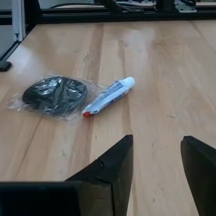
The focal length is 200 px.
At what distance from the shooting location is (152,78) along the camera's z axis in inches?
12.55

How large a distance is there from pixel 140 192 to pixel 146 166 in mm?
28

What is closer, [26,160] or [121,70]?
[26,160]

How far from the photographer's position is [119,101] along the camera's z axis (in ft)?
0.926

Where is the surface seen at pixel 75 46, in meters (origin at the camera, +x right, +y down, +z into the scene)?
(-0.068, -0.131, 0.432)

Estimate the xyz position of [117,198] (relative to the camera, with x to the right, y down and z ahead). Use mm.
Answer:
(3, 30, 65)

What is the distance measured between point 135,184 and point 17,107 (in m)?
0.198

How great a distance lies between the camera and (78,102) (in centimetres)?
27.5

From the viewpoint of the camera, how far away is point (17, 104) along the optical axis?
0.969 ft

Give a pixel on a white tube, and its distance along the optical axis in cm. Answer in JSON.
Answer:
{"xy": [109, 95], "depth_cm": 26.6}

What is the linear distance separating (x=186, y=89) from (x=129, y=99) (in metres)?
0.092

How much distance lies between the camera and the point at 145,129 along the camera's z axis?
238 mm

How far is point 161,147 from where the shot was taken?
215 mm

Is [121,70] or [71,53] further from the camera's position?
[71,53]

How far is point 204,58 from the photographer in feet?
1.173

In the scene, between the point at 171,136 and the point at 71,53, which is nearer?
the point at 171,136

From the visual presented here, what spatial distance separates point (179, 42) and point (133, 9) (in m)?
0.192

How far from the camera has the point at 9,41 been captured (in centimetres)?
48.2
